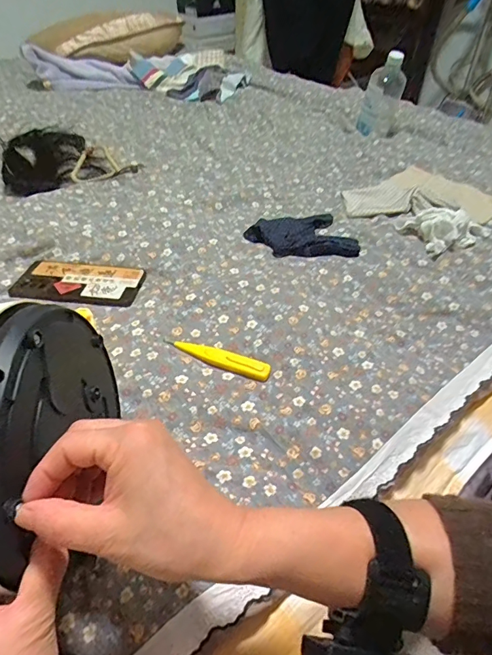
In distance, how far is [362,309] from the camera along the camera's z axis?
1.841ft

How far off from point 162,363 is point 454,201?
55.4cm

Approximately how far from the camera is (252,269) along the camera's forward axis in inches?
23.66

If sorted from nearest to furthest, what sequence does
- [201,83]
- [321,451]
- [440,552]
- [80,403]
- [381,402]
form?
[440,552] → [80,403] → [321,451] → [381,402] → [201,83]

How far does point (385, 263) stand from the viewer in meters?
0.62

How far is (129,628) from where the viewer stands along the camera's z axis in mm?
312

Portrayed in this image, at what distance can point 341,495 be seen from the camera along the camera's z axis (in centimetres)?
40.1

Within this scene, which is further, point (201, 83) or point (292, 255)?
point (201, 83)

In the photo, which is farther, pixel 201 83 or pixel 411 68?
pixel 411 68

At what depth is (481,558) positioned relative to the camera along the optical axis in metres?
0.24

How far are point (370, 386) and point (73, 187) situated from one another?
0.62 meters

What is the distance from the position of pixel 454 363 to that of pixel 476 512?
0.29 m

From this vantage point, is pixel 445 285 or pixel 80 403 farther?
pixel 445 285

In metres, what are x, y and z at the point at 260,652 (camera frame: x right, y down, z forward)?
(0.012, 0.266, 0.352)

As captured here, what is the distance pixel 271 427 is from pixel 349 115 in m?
0.85

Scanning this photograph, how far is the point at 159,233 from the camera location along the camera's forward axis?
64.3 centimetres

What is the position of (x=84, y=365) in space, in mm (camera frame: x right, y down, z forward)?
(-133, 31, 355)

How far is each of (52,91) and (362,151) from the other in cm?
86.2

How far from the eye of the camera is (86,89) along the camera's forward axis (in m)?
1.17

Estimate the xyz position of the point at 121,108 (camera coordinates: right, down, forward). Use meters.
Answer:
(-0.321, -0.566, 1.109)

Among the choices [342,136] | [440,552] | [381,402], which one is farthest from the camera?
[342,136]

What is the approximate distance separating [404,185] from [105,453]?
0.72 metres

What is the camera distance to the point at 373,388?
46.8cm
